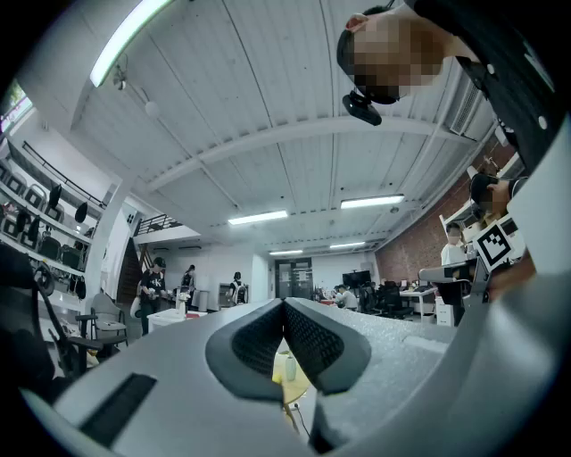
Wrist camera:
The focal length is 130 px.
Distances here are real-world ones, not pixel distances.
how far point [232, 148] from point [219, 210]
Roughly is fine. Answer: 6 feet
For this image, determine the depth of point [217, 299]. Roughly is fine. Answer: 13 feet
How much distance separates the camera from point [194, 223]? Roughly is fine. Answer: 11 feet
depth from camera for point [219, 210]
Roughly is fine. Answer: 10 feet
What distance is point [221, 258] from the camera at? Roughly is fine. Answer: 15 feet
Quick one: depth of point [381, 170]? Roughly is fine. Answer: 6 feet
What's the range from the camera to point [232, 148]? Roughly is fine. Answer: 5 feet
